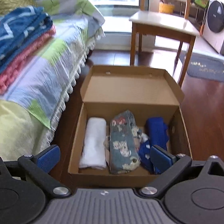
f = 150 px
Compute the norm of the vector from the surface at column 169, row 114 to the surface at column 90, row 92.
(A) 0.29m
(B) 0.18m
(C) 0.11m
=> (A)
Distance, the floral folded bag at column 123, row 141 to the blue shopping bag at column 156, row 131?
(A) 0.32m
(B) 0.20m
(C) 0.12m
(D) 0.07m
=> (C)
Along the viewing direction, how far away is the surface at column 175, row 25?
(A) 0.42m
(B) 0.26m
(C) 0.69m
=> (C)
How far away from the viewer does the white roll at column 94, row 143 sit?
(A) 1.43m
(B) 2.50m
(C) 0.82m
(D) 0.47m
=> (D)
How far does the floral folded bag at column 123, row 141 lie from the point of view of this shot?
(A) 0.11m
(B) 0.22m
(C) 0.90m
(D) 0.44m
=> (D)
